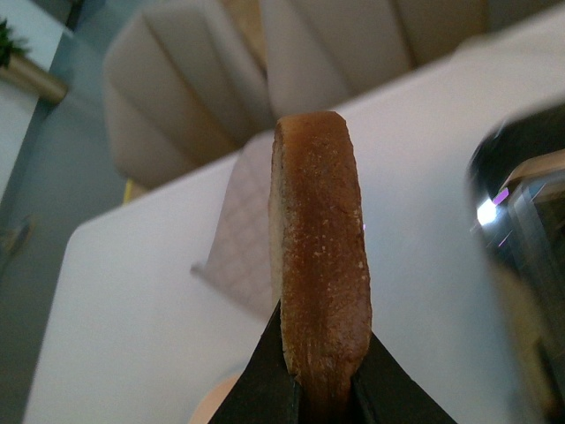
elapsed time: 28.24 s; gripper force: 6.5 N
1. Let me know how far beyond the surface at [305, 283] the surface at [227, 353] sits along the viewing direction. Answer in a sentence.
The depth gap between the surface at [305, 283] and the farther surface at [227, 353] is 41.5 cm.
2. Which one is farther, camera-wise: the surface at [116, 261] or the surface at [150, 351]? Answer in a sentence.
When the surface at [116, 261] and the surface at [150, 351] are compared by camera distance, the farther is the surface at [116, 261].
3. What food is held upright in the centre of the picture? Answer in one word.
Bread
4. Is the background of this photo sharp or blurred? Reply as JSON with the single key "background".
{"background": "blurred"}
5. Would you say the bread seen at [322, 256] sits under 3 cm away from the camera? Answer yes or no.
no
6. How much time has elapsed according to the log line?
The elapsed time is 28.24 s.
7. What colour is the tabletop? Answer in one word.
White
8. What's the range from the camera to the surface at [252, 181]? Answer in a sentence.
The surface at [252, 181] has a depth from the camera of 54.4 cm.
